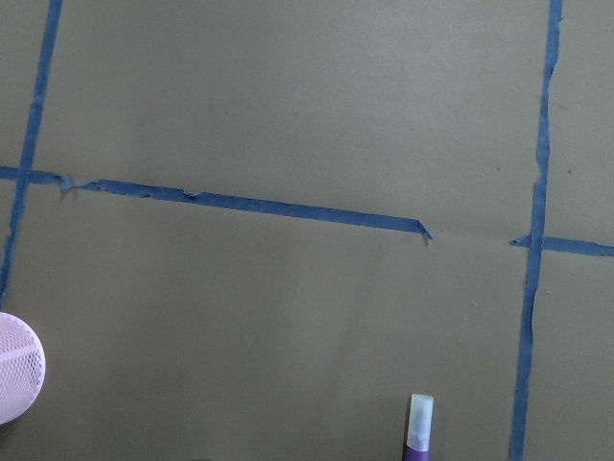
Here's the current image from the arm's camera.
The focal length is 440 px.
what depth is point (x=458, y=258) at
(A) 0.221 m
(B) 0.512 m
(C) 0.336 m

C

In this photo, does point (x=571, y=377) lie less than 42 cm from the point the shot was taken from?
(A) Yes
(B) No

A

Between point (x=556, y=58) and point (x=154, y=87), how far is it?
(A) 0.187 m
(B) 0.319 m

B

